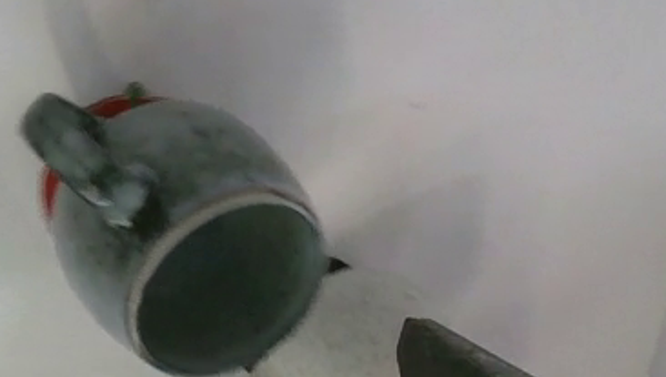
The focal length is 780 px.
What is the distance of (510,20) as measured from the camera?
0.43m

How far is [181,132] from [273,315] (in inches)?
3.13

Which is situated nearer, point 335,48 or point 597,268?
point 335,48

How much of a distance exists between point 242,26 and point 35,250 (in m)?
0.13

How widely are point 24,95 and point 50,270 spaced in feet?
0.28

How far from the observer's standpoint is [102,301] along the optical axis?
26.3cm

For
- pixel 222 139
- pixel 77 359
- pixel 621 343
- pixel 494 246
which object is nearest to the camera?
pixel 222 139

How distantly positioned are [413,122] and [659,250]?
29.8 centimetres

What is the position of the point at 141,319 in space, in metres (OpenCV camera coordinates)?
(-0.066, 0.045, 0.260)

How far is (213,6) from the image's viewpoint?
1.059ft

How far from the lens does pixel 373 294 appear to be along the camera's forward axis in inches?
15.73

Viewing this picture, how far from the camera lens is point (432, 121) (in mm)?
429

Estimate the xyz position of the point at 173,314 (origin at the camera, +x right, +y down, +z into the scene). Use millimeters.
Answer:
(-58, 46, 279)

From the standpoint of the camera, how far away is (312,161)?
39.2cm

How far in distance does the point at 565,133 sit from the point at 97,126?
0.32 metres

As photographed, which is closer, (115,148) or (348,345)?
(115,148)

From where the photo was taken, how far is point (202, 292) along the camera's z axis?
0.29m

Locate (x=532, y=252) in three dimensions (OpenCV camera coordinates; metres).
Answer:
(0.126, 0.042, 0.539)

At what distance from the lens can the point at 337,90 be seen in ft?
1.25

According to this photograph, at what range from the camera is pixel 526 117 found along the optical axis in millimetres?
471

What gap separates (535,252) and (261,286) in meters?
0.29

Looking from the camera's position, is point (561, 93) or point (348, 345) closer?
point (348, 345)

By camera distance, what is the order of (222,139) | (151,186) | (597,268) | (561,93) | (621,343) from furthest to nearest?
1. (621,343)
2. (597,268)
3. (561,93)
4. (222,139)
5. (151,186)
